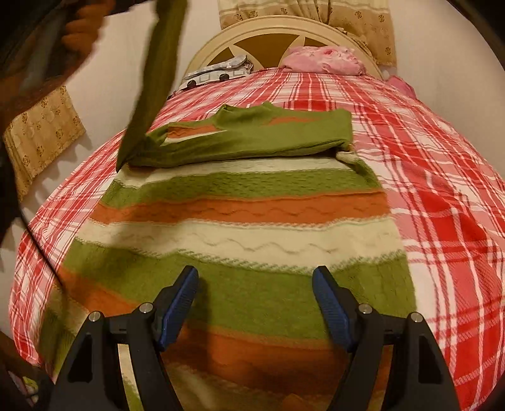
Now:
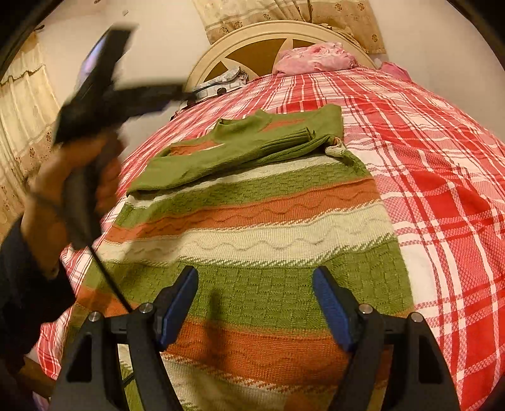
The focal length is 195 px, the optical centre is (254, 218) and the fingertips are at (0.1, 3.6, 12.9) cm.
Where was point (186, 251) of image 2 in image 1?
[185, 244]
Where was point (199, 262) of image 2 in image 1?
[201, 259]
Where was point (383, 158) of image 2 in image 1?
[392, 173]
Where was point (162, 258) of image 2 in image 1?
[155, 248]
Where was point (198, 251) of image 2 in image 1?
[199, 245]
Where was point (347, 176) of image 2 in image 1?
[360, 185]
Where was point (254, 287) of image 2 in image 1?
[264, 293]
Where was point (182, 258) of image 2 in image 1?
[181, 251]
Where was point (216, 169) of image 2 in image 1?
[218, 156]
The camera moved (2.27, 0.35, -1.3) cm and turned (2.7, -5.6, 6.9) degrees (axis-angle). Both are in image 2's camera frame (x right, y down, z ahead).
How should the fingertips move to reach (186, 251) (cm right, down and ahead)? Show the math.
In image 1: (185, 244)
Lens distortion: small
With the camera's turn undone = (185, 244) rotated by (-2.7, 5.6, -6.9) degrees = (209, 259)
Disparity in x = 209 − 186 = 23 px
Pixels from centre = 209 − 254 = -45 px
Depth = (focal length × move right − pixels from centre × move ahead) / disparity = (195 × 2.27 − (-45) × (-1.3)) / 23 = (442.65 − 58.5) / 23 = 384.15 / 23 = 16.7 cm
Right of the camera ≈ -6.2 cm
Down from the camera ≈ 3.1 cm
From the fingertips = (right, down, depth) − fingertips = (-6.2, 3.1, 16.7) − (0.1, 3.6, 12.9) = (-6.3, -0.5, 3.8) cm
Between the fingers? no
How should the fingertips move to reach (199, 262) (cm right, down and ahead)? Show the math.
In image 1: (201, 259)
Lens distortion: small
With the camera's turn undone = (201, 259) rotated by (-2.7, 5.6, -6.9) degrees = (226, 273)
Disparity in x = 226 − 199 = 27 px
Pixels from centre = 226 − 254 = -28 px
Depth = (focal length × move right − pixels from centre × move ahead) / disparity = (195 × 2.27 − (-28) × (-1.3)) / 27 = (442.65 − 36.4) / 27 = 406.25 / 27 = 15.0 cm
Right of the camera ≈ -4.4 cm
Down from the camera ≈ 3.6 cm
From the fingertips = (right, down, depth) − fingertips = (-4.4, 3.6, 15.0) − (0.1, 3.6, 12.9) = (-4.5, 0.0, 2.1) cm
Between the fingers? no
